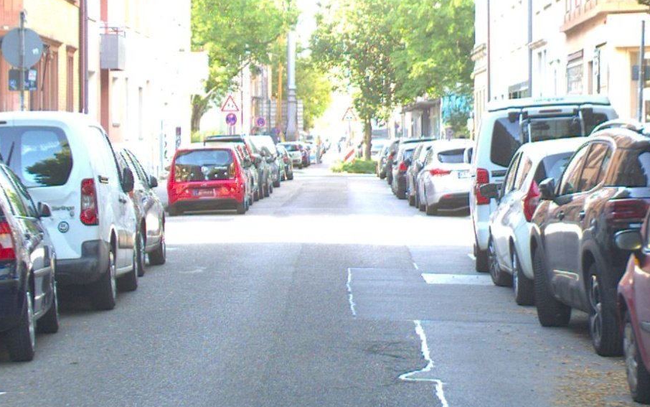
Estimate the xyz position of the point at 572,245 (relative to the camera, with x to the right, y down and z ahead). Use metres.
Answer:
(2.01, 0.34, 19.90)

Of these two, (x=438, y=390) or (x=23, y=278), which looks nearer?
(x=438, y=390)

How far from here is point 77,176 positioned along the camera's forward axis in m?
21.5

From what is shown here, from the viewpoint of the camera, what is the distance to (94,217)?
21531 mm

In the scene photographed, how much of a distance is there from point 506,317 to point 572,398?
5.95 meters

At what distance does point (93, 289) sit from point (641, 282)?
8625 millimetres

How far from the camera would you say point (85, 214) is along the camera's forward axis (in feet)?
70.8

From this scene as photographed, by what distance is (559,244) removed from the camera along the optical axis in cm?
2051

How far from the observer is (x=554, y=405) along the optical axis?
568 inches

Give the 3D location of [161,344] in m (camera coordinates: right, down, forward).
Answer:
(-1.21, 1.04, 18.25)

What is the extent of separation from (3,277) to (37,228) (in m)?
0.46

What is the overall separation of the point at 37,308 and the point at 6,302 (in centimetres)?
24

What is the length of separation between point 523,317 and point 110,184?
3.80 meters

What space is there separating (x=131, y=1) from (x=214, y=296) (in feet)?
151

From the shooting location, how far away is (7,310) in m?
17.0

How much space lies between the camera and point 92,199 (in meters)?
21.6

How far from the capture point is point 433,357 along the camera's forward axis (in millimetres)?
17265

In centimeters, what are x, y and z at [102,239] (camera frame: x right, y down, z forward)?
(-195, 31, 2156)

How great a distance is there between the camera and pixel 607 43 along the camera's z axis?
180ft
